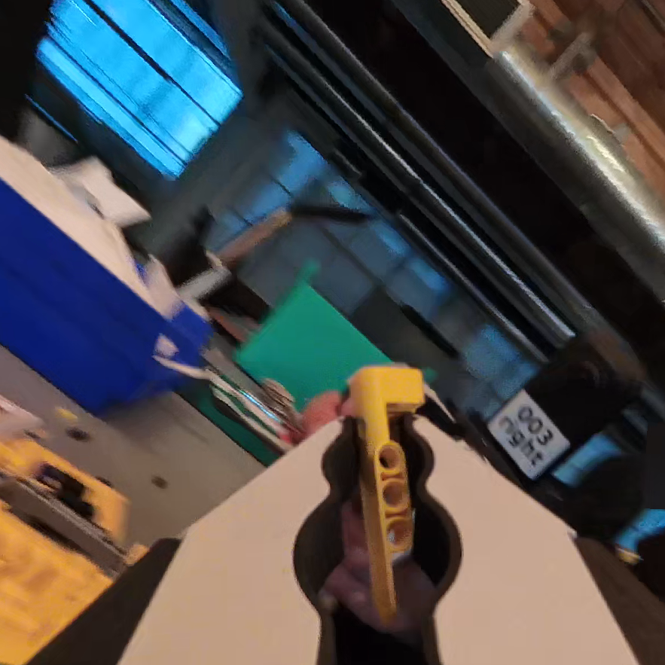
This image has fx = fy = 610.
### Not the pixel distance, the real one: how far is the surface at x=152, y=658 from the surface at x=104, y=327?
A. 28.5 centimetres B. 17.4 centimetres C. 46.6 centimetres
C. 46.6 centimetres

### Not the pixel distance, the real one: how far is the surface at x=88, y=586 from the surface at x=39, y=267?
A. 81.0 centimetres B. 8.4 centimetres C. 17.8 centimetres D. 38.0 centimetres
D. 38.0 centimetres

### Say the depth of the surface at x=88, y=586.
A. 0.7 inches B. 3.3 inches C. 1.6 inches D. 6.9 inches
D. 6.9 inches

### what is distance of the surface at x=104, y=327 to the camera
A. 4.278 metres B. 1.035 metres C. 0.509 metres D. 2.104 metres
C. 0.509 metres

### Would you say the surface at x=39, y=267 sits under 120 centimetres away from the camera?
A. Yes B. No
A. Yes

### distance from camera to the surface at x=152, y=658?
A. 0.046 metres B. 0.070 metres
B. 0.070 metres

